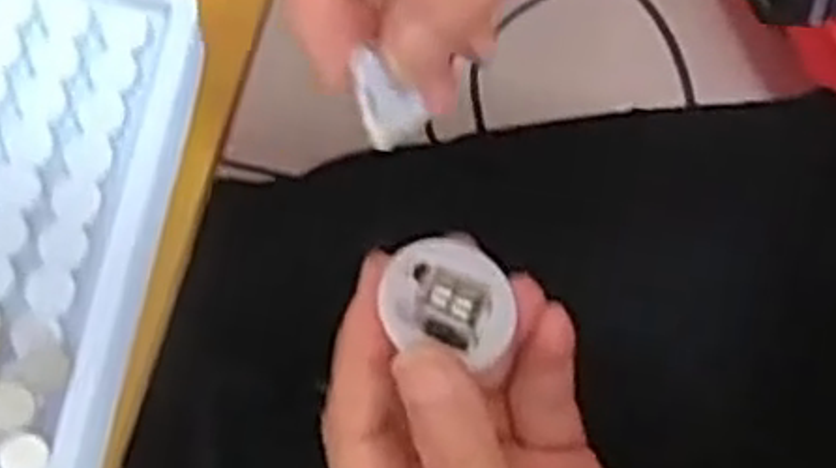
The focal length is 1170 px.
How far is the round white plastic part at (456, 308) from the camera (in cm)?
28.4
